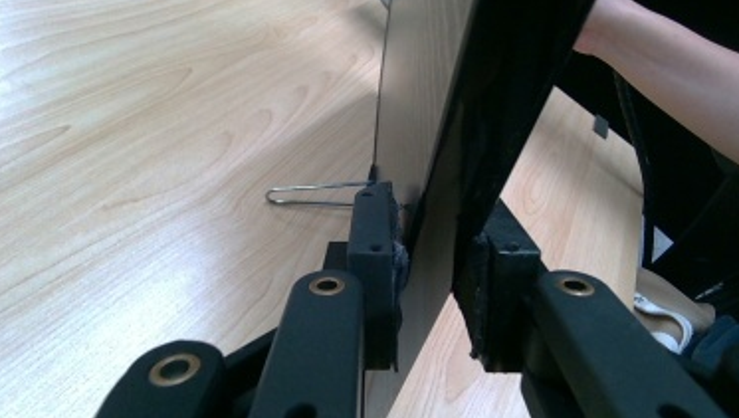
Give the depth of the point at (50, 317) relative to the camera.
0.20 metres.
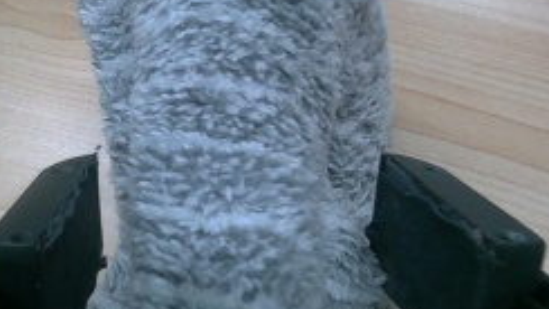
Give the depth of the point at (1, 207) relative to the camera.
0.15 metres.
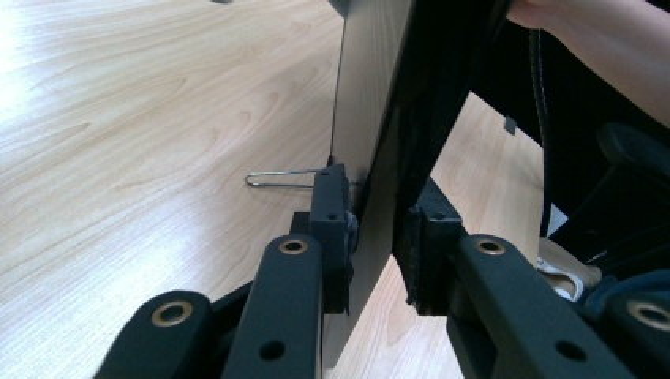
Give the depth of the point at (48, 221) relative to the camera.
0.21 metres.
